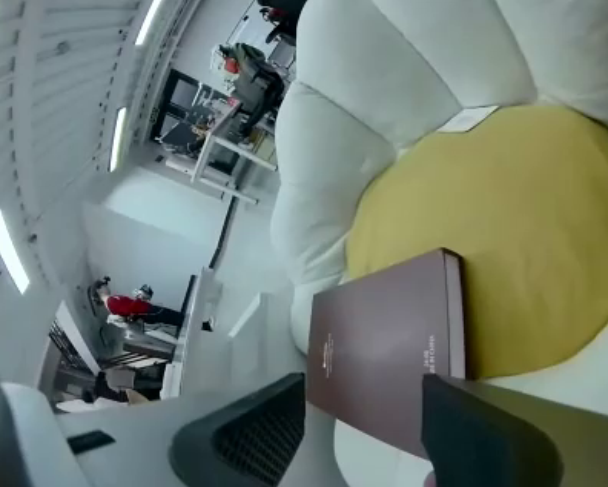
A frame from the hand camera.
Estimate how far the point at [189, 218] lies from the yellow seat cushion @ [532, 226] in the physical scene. 4990 mm
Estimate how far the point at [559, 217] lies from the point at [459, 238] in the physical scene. 84 mm
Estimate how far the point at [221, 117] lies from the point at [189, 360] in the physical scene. 2930 mm
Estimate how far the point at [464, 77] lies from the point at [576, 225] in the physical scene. 241 mm
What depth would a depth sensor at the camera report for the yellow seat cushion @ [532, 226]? 119 mm
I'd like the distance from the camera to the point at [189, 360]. 282 mm
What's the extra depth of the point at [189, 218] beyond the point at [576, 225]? 4397 mm
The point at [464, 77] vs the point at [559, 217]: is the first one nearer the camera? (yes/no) No
